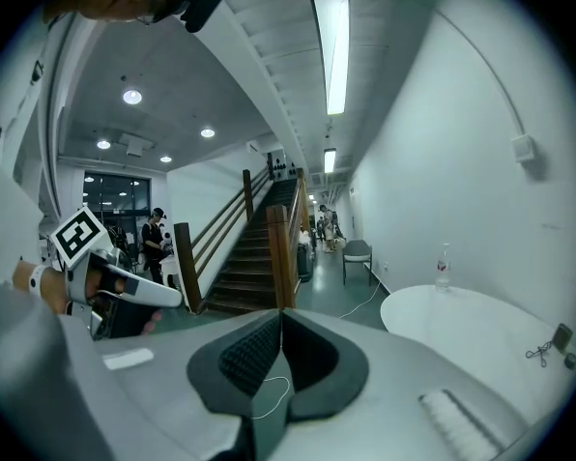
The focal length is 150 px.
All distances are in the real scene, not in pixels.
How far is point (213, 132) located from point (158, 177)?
418.4cm

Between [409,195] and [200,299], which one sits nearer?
[409,195]

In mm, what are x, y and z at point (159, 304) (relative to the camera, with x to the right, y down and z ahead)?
(-142, 83, 119)

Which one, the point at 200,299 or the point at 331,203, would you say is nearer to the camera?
the point at 200,299

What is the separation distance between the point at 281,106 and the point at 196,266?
238.0cm

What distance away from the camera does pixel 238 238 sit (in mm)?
3047

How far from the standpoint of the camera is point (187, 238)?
5.840 feet

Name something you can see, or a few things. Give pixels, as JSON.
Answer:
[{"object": "bottle", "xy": [443, 265]}]

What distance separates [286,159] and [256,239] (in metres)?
5.948

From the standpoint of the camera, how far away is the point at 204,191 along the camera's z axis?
229.4 cm

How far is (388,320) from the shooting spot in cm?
42.9

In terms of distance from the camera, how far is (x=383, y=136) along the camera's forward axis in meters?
1.428

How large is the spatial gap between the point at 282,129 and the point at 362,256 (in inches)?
88.65

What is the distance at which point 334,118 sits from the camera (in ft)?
6.055

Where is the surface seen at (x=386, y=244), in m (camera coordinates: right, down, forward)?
(1.369, 0.181, 1.839)

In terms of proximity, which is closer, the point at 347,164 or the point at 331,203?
the point at 347,164

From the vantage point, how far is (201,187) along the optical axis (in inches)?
88.32

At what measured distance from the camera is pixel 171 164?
620.8 centimetres
